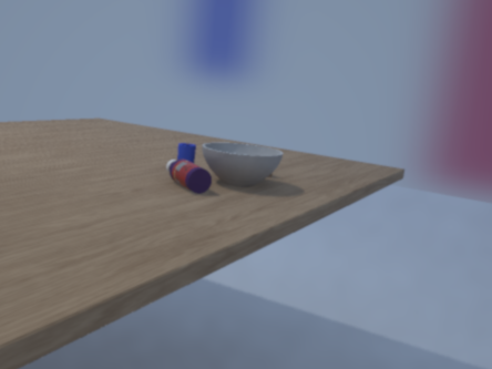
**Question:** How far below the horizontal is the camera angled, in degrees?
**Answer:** 11°.

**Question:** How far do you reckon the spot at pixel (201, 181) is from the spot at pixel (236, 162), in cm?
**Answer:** 9 cm.

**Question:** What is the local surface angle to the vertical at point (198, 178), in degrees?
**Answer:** 0°.

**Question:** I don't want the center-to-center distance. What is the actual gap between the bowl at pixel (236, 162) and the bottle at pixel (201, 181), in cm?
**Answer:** 3 cm.

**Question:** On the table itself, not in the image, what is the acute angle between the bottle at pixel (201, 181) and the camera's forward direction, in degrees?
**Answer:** 30°.

